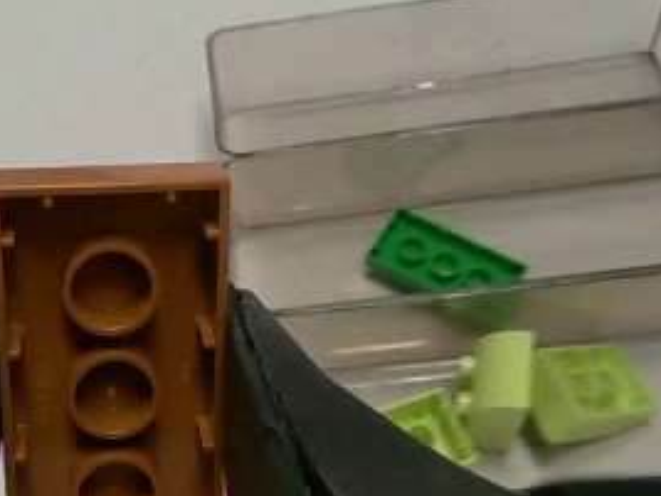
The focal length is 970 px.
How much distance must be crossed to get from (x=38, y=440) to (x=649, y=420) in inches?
13.22

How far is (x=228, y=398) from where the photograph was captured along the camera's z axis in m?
0.13

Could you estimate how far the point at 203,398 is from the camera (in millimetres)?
137

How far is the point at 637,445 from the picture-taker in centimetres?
41.6

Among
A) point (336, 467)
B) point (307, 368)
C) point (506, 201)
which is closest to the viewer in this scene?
point (336, 467)

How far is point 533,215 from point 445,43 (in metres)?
0.10

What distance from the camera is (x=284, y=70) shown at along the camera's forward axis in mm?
491

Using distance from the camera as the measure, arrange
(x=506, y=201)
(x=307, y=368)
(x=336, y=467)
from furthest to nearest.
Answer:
(x=506, y=201) > (x=307, y=368) > (x=336, y=467)

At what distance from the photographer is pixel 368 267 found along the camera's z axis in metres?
0.46

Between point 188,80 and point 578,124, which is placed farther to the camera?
point 188,80

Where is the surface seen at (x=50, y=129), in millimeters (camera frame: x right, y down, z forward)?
(-152, -64, 509)

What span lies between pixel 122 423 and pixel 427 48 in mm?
390

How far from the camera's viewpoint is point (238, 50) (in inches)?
18.59

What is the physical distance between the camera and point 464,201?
47.9 centimetres

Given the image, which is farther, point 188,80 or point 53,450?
point 188,80

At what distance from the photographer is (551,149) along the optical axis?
0.45 metres

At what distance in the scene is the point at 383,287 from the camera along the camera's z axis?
455 mm

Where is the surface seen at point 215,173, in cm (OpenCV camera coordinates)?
(-1.5, -1.0, 12.7)

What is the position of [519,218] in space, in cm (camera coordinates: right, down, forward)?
(8.6, -1.4, 47.4)

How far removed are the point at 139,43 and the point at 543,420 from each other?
0.985ft

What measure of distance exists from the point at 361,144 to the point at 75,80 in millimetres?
193

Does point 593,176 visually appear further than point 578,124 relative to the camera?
Yes

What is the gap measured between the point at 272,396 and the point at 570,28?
0.44 meters
